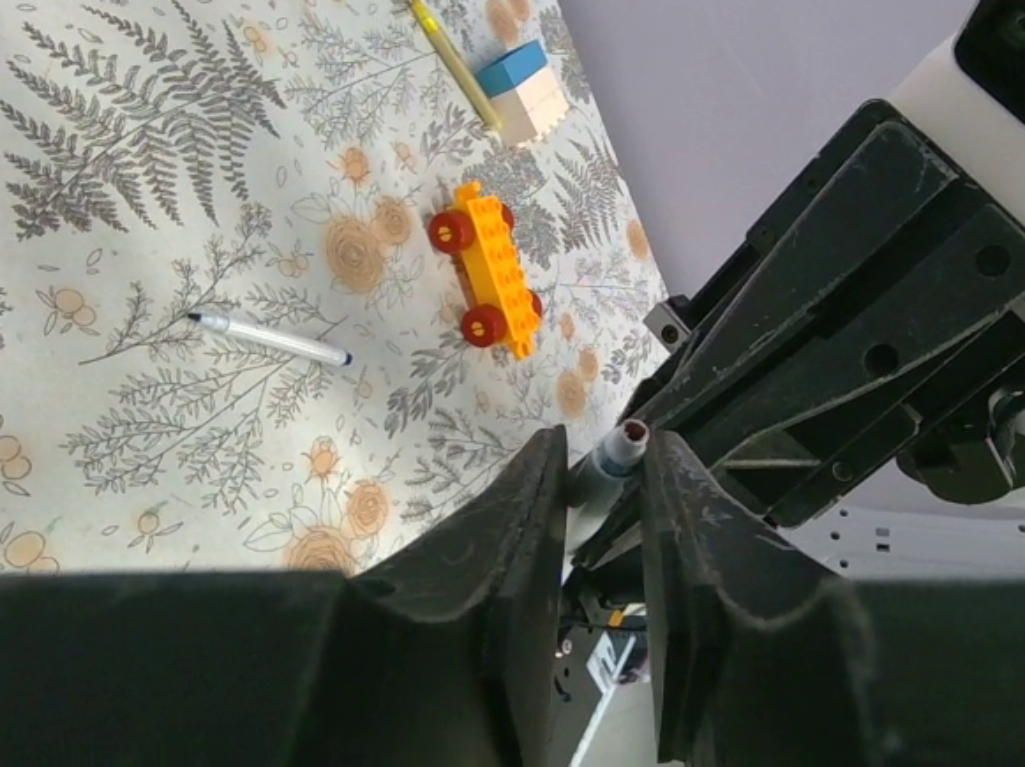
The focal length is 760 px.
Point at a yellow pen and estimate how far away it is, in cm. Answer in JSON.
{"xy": [454, 62], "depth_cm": 53.3}
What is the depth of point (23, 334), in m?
0.28
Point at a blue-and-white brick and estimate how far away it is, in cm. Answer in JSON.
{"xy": [524, 89], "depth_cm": 56.1}
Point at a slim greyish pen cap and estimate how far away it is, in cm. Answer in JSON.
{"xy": [623, 445], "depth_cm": 12.8}
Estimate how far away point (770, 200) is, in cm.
74.1
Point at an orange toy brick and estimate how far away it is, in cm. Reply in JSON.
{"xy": [484, 267], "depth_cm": 49.3}
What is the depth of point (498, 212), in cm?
50.8
